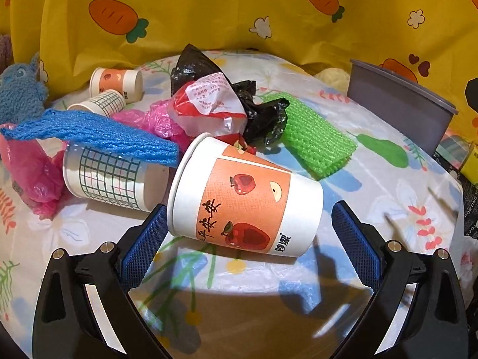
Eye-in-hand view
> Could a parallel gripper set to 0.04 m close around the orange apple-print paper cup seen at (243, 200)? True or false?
false
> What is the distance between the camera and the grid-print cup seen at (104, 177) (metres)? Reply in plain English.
Along the camera's viewing axis, the grid-print cup seen at (104, 177) is 0.113 m out.
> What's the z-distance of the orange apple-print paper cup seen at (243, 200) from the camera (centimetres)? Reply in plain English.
The distance from the camera to the orange apple-print paper cup seen at (243, 200) is 10.1 cm.
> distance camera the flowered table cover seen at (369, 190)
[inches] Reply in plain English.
Looking through the camera, the flowered table cover seen at (369, 190) is about 7.0 in away.
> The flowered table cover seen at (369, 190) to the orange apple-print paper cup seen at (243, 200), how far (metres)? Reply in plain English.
A string stretched from the flowered table cover seen at (369, 190) to the orange apple-print paper cup seen at (243, 200) would measure 0.149 m.
